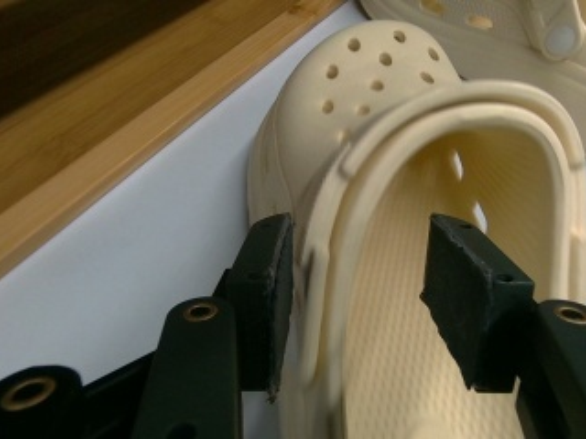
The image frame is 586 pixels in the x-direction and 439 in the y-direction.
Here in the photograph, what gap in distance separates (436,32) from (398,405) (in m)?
0.251

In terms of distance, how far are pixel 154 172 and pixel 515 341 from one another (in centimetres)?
19.3

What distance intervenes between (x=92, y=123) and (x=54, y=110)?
0.080 feet

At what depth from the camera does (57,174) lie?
204 mm

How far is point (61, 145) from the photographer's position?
21.9cm

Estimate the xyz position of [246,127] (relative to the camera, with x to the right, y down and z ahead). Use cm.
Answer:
(-2.7, -5.5, 24.1)

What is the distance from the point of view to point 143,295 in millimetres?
181

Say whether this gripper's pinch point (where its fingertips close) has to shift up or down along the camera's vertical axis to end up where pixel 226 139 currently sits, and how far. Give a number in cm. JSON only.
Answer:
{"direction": "up", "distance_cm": 5.4}

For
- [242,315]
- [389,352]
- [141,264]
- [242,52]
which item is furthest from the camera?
[242,52]

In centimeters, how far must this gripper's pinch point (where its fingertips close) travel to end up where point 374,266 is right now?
6.3

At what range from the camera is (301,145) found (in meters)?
0.150

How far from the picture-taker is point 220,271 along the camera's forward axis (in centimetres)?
18.9

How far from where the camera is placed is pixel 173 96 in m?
0.243

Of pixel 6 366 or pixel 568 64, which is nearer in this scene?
pixel 6 366

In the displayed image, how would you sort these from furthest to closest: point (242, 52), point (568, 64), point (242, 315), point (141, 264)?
point (242, 52)
point (568, 64)
point (141, 264)
point (242, 315)

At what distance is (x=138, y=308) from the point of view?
0.178m

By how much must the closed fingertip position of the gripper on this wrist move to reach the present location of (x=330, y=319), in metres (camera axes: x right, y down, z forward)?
(-0.010, 0.016, -0.019)

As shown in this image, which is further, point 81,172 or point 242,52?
point 242,52

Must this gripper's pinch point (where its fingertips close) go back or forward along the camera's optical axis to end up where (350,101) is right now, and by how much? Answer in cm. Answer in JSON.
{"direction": "forward", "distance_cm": 4.3}

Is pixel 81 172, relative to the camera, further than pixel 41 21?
No

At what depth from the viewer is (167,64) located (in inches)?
10.30

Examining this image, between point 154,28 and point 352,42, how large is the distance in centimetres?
17.8

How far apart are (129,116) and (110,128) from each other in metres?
0.013

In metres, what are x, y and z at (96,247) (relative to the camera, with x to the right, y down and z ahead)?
(-0.091, 0.013, 0.192)

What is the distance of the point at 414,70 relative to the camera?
161mm

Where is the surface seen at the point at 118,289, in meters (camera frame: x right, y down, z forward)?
(-0.077, 0.031, 0.182)
